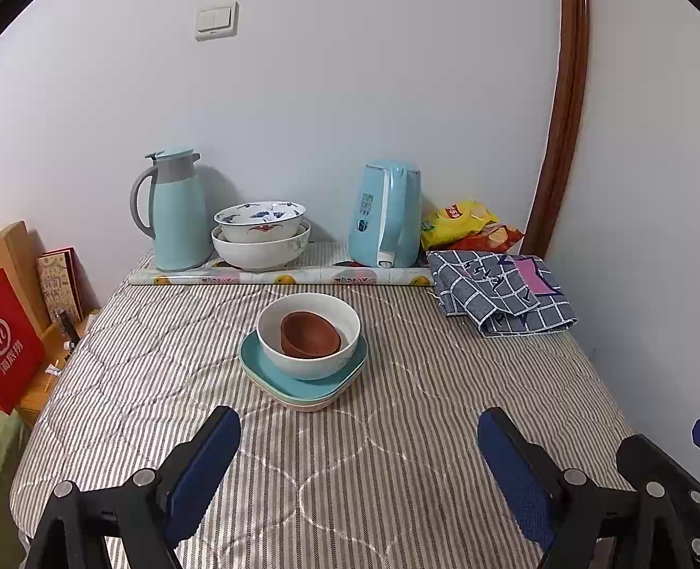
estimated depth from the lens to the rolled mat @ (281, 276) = 57cm.
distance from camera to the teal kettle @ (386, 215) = 53cm.
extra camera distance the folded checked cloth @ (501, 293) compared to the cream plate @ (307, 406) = 20cm.
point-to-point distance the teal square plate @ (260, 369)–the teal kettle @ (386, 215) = 32cm.
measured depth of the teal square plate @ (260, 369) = 37cm.
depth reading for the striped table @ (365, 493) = 27cm.
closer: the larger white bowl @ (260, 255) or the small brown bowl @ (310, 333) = The small brown bowl.
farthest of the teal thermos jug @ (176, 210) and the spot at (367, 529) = The teal thermos jug @ (176, 210).
